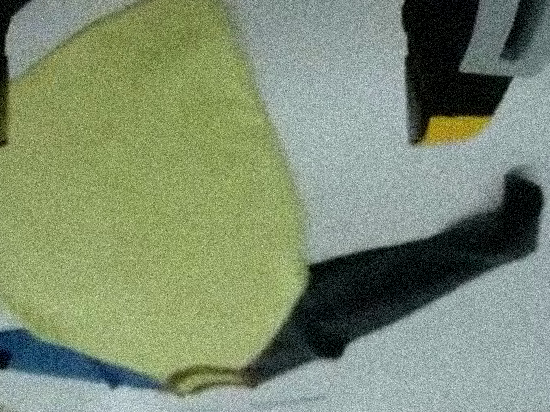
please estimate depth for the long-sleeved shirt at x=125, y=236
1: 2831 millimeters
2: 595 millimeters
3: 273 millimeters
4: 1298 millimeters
3

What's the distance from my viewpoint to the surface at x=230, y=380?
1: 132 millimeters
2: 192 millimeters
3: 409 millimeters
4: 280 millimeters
3

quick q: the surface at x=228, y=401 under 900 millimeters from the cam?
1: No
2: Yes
2

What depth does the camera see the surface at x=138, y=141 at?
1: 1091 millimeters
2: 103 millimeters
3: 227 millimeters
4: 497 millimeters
3

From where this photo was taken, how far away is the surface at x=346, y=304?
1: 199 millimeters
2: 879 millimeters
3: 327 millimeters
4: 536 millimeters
3

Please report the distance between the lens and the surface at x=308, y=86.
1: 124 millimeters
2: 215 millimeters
2

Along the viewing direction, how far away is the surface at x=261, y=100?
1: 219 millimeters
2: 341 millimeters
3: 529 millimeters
1

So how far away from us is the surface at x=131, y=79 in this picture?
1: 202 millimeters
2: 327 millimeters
1

